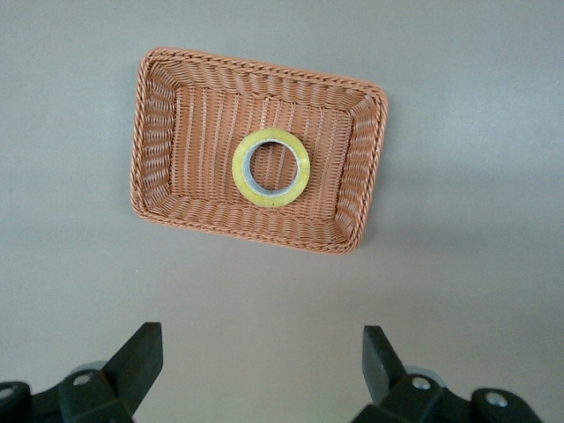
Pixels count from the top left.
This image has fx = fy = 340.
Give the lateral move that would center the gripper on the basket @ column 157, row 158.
Left by 18.5cm.
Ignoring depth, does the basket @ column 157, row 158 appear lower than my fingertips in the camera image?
No.
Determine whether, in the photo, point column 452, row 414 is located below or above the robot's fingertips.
Below.
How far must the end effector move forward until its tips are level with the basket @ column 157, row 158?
36.8cm.
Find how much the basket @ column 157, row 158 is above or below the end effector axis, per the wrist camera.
Up by 11.8cm.
